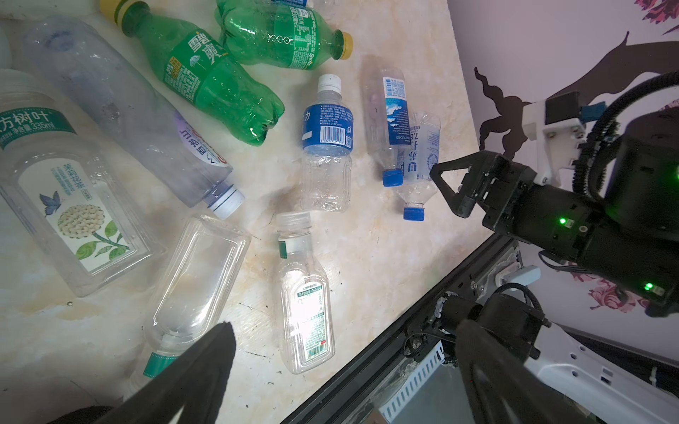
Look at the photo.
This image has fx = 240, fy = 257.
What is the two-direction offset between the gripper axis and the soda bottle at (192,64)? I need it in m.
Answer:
It's 0.130 m to the left and 0.096 m up in the gripper's frame.
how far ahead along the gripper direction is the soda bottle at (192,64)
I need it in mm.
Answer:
About 176 mm, forward only.
